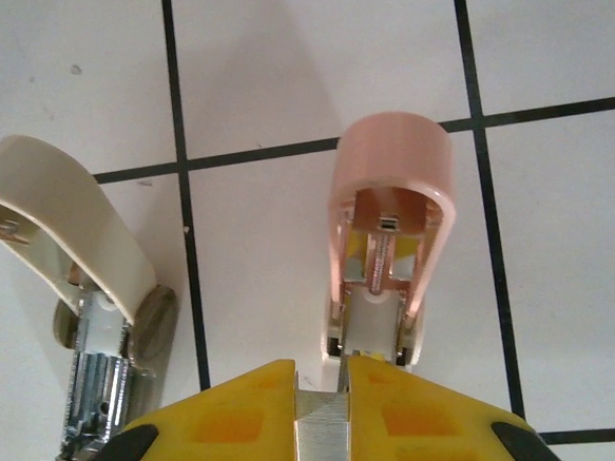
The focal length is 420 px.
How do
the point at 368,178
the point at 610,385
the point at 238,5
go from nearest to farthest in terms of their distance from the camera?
the point at 368,178 < the point at 610,385 < the point at 238,5

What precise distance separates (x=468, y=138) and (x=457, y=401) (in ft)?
0.296

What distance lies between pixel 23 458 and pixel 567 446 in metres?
0.184

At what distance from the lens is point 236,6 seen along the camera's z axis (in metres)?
0.145

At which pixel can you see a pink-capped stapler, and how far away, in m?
[391,181], 0.065 m

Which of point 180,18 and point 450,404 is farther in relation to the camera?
point 180,18

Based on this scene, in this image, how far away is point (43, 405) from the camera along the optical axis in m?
0.150

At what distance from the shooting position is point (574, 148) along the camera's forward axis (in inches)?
5.05

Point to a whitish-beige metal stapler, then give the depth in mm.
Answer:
[75,245], 88 mm

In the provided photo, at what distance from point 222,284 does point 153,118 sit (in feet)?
0.209

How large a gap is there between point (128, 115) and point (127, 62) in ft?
0.064

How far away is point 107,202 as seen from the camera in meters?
0.097

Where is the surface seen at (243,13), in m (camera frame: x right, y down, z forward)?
(-0.022, -0.076, 0.144)

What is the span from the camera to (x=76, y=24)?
0.153m

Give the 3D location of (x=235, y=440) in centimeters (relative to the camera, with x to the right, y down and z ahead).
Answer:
(-1.1, 3.1, 6.2)

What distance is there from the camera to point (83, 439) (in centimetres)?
13.2

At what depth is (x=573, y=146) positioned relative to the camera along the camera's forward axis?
0.128 metres

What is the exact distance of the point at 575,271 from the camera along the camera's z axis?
12.7 cm

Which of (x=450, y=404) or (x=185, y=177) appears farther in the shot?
(x=185, y=177)
